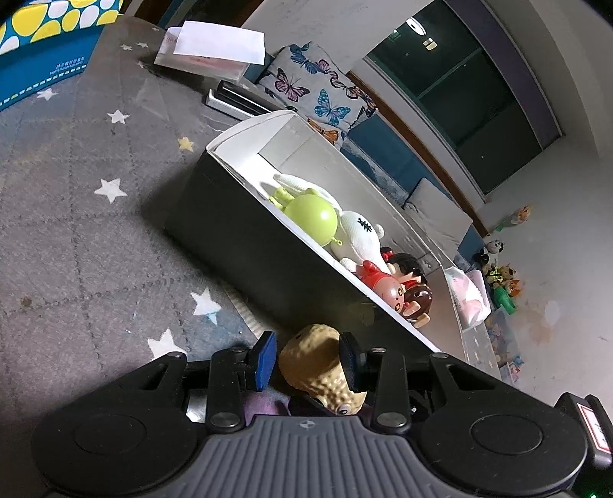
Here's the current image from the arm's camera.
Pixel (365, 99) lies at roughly 1490 mm from the camera.
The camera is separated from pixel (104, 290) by 128 mm.
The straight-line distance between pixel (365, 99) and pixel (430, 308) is 1602 mm.
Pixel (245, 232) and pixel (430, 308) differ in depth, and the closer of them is pixel (245, 232).
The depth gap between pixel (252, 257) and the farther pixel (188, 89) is 132 mm.
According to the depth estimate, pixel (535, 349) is 1626 mm from the camera.
